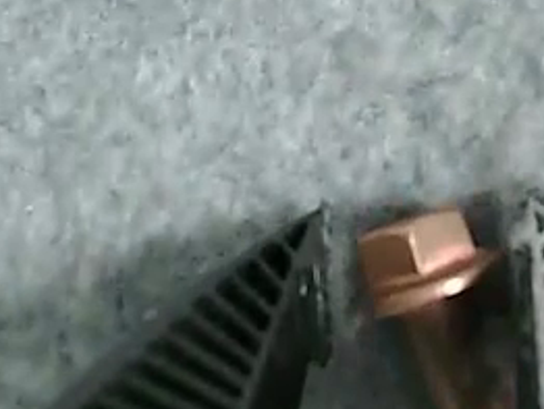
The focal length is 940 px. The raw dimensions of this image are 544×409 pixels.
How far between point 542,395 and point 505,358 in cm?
3.4

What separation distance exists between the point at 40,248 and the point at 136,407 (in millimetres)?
42

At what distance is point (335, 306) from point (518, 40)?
4.4 centimetres

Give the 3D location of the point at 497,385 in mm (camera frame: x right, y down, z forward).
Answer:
(29, 23, 120)

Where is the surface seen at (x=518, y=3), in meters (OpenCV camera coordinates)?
(0.034, -0.027, 0.123)

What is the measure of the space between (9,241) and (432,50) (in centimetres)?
6.4

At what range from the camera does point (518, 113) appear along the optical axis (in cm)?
12.3

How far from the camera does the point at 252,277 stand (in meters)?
0.117

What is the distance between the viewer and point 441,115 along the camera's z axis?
0.125 meters

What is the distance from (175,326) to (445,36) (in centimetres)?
5.3

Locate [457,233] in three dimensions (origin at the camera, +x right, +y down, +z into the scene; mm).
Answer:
(23, 4, 115)

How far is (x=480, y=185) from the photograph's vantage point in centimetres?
12.3

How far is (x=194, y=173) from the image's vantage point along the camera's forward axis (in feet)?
0.429

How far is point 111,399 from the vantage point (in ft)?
0.328

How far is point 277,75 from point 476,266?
3.9 cm

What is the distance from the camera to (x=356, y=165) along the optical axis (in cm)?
12.7

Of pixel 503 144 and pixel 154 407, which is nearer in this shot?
pixel 154 407

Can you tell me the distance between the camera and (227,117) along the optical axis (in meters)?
0.130

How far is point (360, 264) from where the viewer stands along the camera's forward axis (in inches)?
4.95
